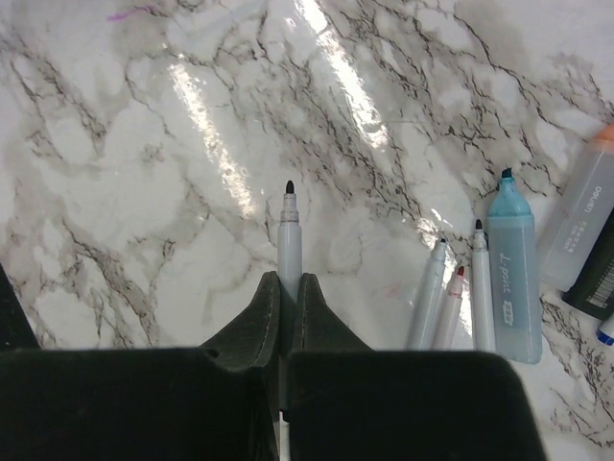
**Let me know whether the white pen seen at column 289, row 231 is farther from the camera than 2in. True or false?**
True.

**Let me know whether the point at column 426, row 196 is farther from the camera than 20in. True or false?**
False.

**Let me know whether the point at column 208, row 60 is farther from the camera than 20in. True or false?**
False.

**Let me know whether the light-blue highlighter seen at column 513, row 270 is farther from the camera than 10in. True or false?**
False.

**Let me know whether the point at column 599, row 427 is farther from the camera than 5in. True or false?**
True.

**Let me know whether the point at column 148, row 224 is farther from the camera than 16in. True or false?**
False.

